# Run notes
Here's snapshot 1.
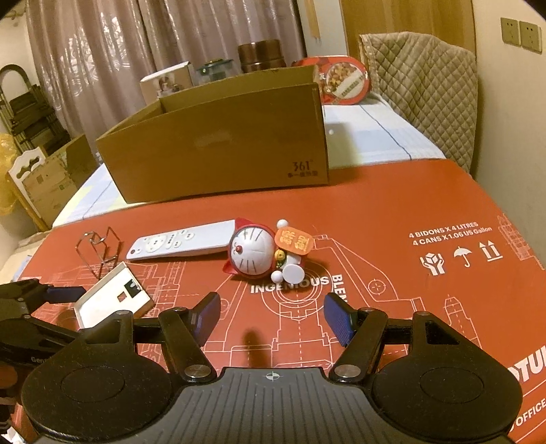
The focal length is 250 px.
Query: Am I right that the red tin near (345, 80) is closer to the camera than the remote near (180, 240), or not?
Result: No
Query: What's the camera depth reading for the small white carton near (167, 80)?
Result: Roughly 0.508 meters.
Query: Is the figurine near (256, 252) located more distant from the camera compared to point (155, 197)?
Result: No
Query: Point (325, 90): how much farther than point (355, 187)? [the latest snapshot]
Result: By about 0.247 meters.
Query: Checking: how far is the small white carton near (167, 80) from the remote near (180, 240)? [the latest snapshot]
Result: Around 0.494 meters.
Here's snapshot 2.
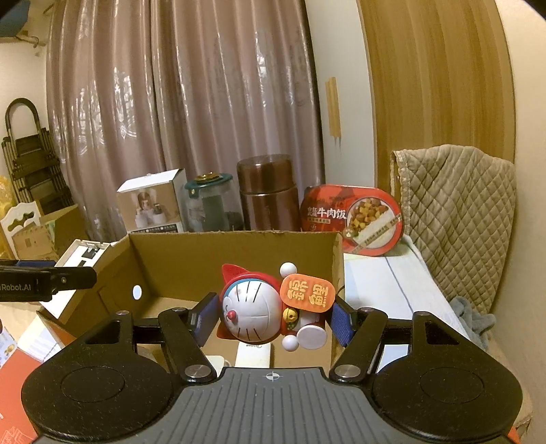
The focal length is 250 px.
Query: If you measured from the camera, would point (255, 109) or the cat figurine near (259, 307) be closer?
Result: The cat figurine near (259, 307) is nearer.
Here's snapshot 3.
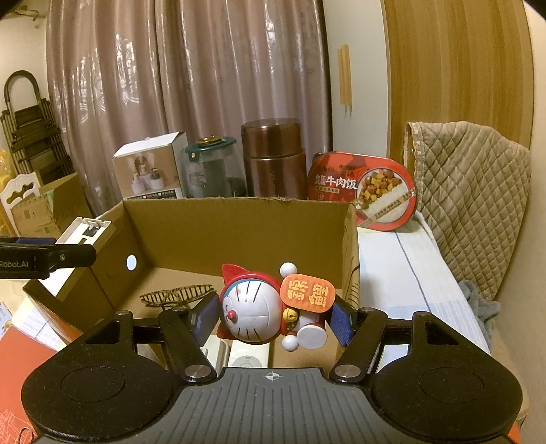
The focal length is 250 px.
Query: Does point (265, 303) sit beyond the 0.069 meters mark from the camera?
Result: Yes
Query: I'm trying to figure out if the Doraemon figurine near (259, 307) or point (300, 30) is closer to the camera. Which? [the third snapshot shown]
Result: That would be the Doraemon figurine near (259, 307).
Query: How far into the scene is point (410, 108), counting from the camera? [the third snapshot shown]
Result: Depth: 0.432 meters.
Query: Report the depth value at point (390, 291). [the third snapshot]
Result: Point (390, 291) sits about 0.316 meters away.
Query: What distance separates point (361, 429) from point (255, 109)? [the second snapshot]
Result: Estimated: 1.367 meters.
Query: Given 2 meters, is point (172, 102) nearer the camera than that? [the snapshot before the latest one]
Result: Yes
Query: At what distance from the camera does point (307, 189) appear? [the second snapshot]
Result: Looks like 0.505 meters.
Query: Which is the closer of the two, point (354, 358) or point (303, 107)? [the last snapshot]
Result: Point (354, 358) is nearer.
